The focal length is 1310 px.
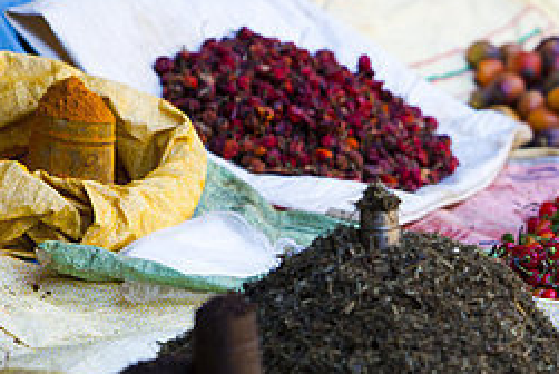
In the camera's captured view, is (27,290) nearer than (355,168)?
Yes

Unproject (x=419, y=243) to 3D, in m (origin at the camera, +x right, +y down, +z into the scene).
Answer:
(0.29, 0.12, 2.73)

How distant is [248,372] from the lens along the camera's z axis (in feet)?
7.24

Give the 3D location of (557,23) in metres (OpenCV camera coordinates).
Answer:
(1.27, -0.75, 5.96)

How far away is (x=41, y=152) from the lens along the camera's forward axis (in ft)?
12.2

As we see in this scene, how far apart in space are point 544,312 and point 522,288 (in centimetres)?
20

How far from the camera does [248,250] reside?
11.9ft

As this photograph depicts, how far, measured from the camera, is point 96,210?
345 centimetres

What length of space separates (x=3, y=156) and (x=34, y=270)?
2.12 ft

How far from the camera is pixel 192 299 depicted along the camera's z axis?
3248 mm

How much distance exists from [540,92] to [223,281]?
236 centimetres

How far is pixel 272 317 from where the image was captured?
270cm

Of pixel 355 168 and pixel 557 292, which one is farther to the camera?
pixel 355 168

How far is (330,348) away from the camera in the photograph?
2601mm

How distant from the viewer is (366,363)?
2558 mm

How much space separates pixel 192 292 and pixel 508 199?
1.49 metres

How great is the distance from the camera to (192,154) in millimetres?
3809

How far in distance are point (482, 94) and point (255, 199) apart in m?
1.69

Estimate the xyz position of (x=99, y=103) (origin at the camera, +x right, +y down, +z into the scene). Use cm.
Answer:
(-50, -23, 371)

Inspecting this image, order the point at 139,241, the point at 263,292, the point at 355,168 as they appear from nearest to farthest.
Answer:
the point at 263,292 → the point at 139,241 → the point at 355,168

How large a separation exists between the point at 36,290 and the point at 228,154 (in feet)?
3.41

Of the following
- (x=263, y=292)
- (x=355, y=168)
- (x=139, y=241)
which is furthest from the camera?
(x=355, y=168)
